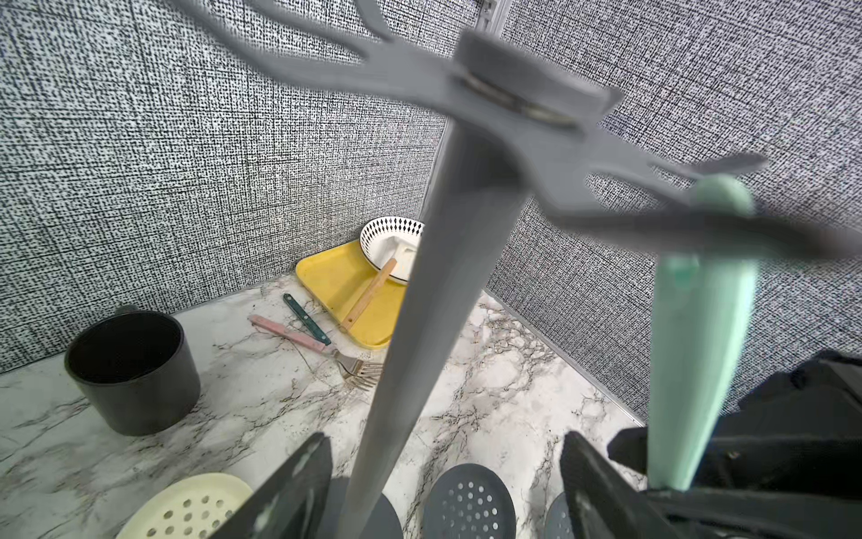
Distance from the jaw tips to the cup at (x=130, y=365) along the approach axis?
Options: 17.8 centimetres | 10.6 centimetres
17.8 centimetres
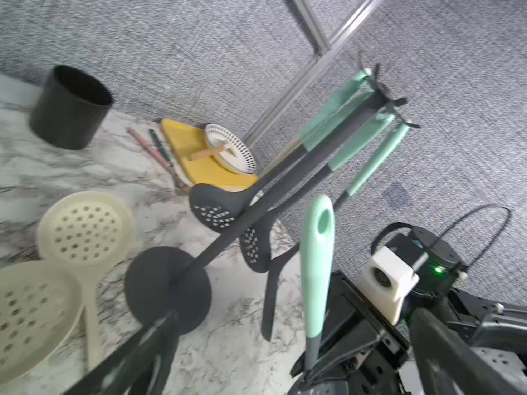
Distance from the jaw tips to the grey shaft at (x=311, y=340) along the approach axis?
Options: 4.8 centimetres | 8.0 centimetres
4.8 centimetres
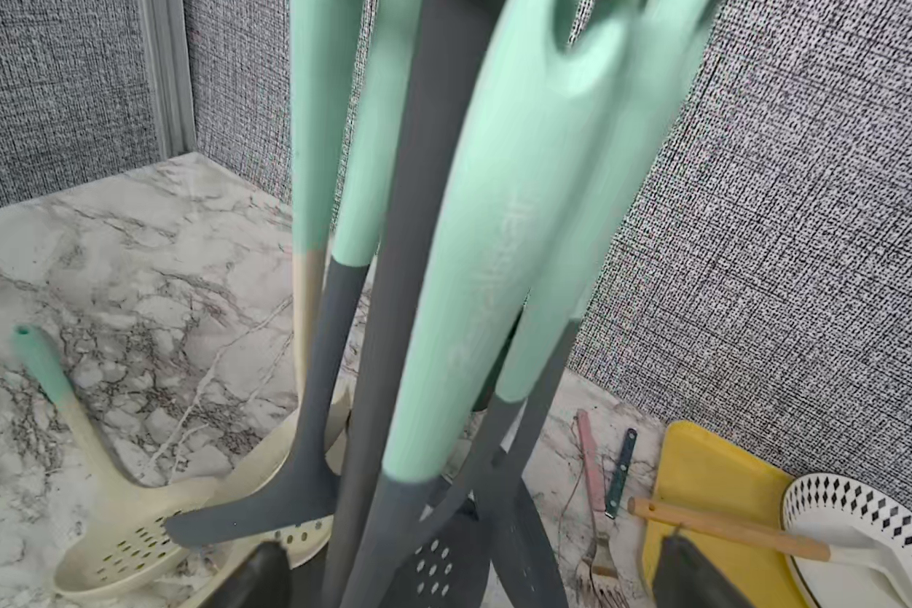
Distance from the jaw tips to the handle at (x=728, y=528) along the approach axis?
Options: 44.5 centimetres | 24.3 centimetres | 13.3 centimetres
24.3 centimetres
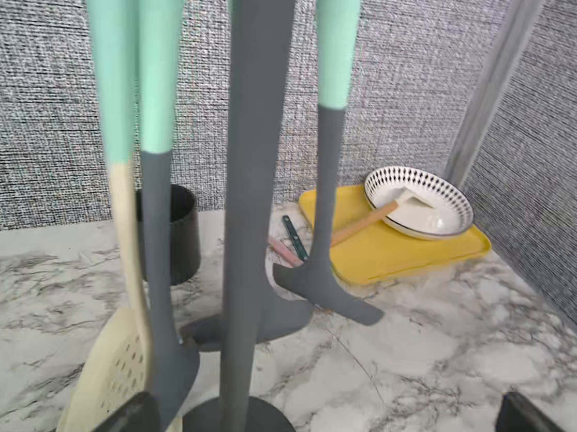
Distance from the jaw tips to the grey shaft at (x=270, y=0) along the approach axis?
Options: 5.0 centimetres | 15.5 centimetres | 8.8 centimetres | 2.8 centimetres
5.0 centimetres
